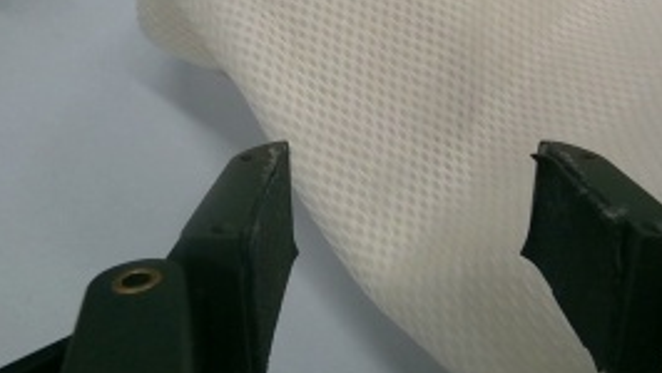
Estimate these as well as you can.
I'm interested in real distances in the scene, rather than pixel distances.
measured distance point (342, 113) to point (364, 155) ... 1.8 cm
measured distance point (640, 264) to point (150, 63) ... 25.3 cm
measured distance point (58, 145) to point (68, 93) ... 3.1 cm
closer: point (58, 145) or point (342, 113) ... point (342, 113)
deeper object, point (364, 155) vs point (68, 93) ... point (68, 93)
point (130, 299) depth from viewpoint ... 6.9 cm
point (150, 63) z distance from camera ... 27.5 cm
